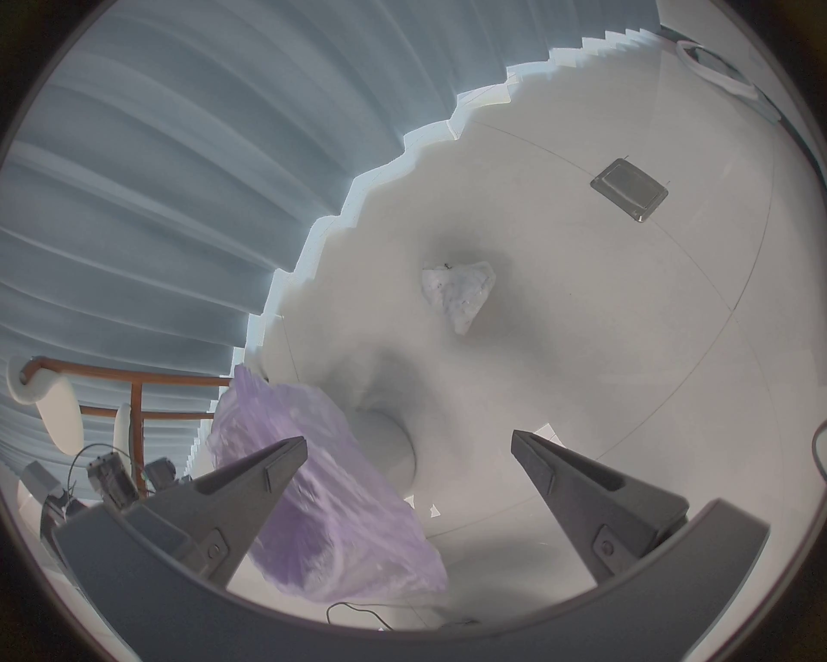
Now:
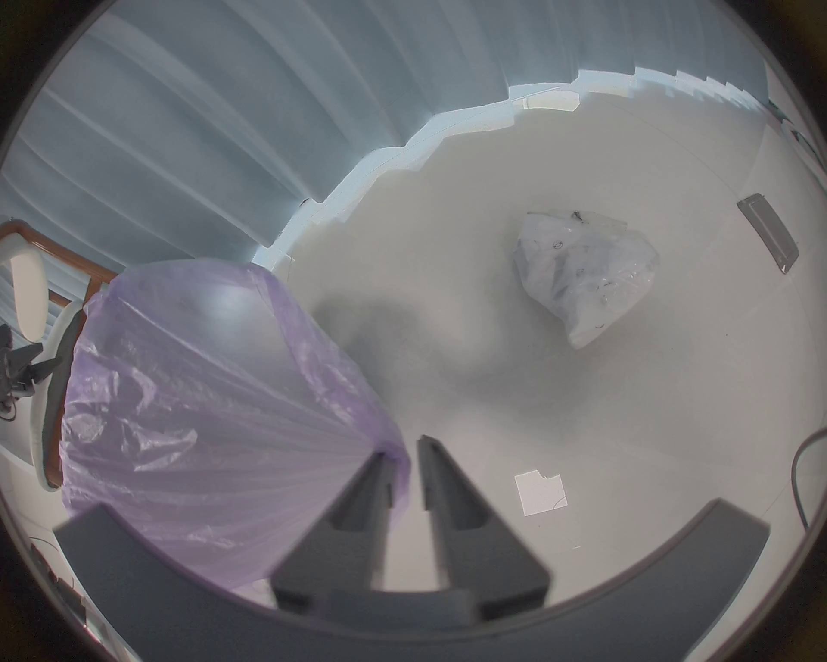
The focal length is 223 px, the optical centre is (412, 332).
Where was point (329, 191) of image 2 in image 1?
[295, 261]
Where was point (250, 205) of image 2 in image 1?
[237, 287]
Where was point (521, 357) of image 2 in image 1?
[441, 346]
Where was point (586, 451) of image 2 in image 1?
[486, 384]
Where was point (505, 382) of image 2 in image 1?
[436, 361]
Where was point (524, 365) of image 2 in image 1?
[443, 350]
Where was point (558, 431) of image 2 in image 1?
[469, 378]
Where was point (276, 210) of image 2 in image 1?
[257, 285]
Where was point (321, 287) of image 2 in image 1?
[316, 336]
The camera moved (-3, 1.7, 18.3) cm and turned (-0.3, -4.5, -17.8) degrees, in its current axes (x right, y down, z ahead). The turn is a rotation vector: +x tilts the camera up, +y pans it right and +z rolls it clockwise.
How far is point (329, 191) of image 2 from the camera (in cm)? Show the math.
Same point in image 1: (295, 261)
Lens distortion: too large to triangulate
Depth by eye ≈ 43.6 cm
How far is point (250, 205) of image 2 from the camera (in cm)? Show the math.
Same point in image 1: (237, 287)
Lens distortion: too large to triangulate
Depth by eye ≈ 41.8 cm
